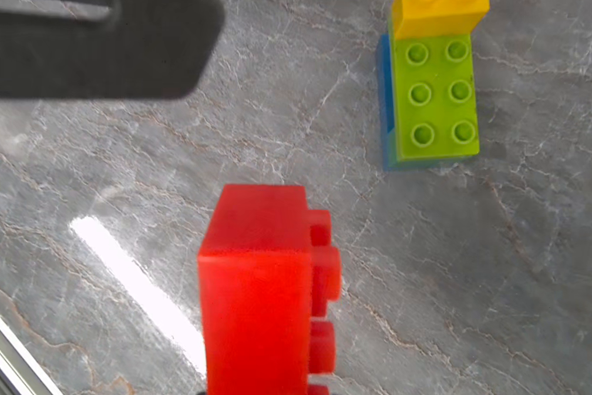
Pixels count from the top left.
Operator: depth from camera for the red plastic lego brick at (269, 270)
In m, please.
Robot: 0.069 meters
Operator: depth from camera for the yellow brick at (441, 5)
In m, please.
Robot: 0.151 meters
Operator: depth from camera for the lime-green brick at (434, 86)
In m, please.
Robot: 0.167 meters
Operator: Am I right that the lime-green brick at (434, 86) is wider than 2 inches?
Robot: no
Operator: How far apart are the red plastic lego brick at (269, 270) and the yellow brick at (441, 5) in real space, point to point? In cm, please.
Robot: 13.2 centimeters
